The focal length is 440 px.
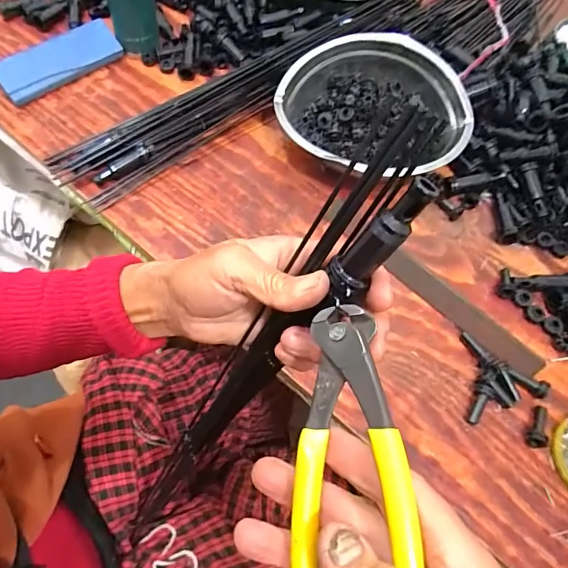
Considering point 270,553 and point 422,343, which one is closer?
point 270,553

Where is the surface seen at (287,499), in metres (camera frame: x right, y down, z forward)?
(0.001, 0.104, 0.214)

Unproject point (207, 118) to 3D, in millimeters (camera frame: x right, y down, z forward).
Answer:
(-95, -205, 544)

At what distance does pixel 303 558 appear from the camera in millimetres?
198

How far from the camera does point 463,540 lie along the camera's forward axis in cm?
17.1

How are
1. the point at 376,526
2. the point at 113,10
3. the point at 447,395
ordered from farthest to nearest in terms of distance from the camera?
the point at 113,10
the point at 447,395
the point at 376,526

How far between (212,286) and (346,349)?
84mm

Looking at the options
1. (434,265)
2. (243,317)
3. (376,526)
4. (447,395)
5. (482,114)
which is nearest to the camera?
(376,526)

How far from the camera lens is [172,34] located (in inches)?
24.73

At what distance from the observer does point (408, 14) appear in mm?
649

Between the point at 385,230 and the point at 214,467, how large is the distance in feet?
1.621

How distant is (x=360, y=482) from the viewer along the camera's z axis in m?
0.203

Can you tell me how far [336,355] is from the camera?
0.715 ft

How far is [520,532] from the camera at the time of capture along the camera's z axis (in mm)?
391

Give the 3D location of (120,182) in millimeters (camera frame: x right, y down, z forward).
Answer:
(-192, -118, 504)

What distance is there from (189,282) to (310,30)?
53.1 cm

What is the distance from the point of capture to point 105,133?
1.725 feet

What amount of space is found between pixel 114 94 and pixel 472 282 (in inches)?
19.85

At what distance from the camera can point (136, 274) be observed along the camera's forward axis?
0.961 ft

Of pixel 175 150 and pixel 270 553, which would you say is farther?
pixel 175 150

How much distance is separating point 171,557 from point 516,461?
0.359 meters

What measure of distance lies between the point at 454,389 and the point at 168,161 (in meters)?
0.401

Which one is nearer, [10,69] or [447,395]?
[447,395]
